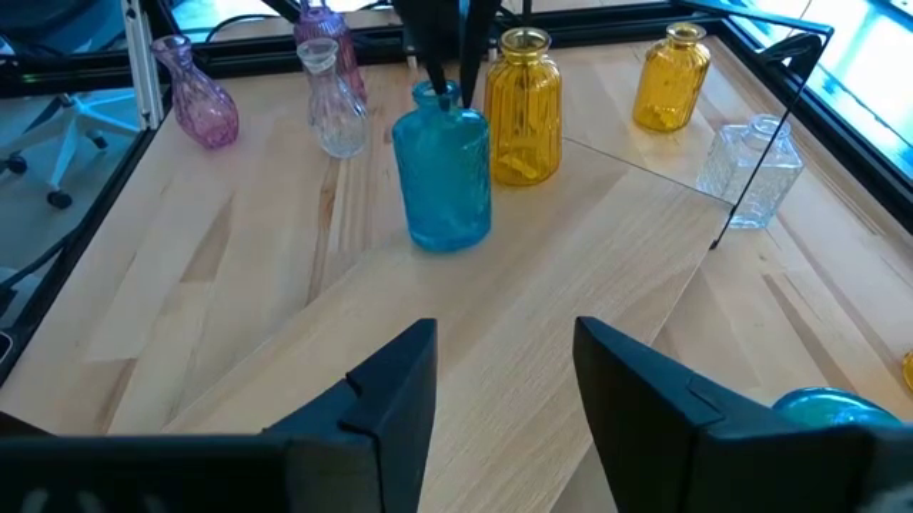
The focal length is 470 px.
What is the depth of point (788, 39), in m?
0.54
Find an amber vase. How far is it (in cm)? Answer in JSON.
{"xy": [524, 106], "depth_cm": 33.4}
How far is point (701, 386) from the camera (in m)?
0.07
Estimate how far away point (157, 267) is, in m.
0.41
